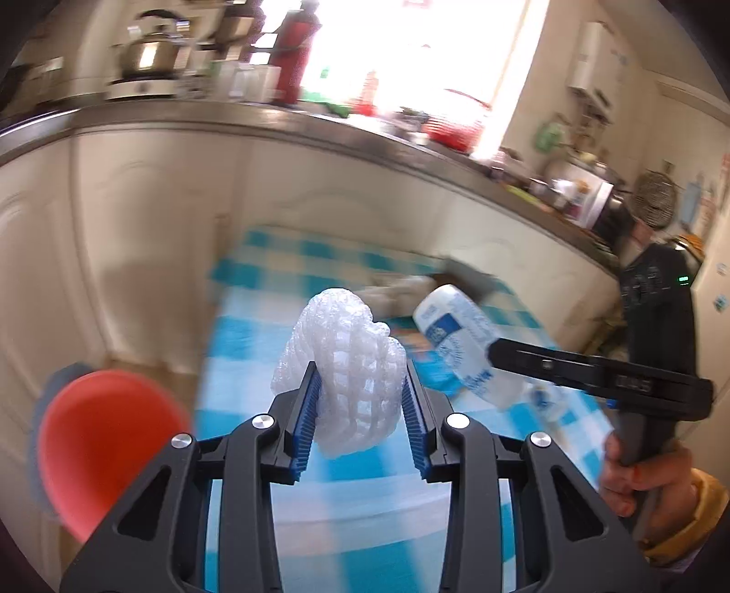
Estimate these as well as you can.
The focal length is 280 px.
Query: Where along the depth axis is pixel (x=543, y=193), counting from the camera? Use centimetres. Digits only.
Result: 74.2
Query: Is pixel (x=312, y=184) or the blue checked table at (x=254, y=338) the nearer one?
Result: blue checked table at (x=254, y=338)
Query: i need the depth for pixel (x=195, y=434)
Use centimetres. Digits only.
Result: 16.5
Query: Depth estimate for pixel (x=168, y=262), please. Use centimetres. Digits only.
Result: 49.4
Query: Pixel (x=211, y=86) — depth? Use centimetres. Digits only.
Result: 37.4
Query: what's the real distance pixel (x=312, y=184) to pixel (x=530, y=157)
Use centimetres. Digits only.
Result: 109.4
Query: Calculate the distance from pixel (x=211, y=86) to the blue checked table at (x=254, y=338). Use centimetres. Digits only.
Result: 50.7
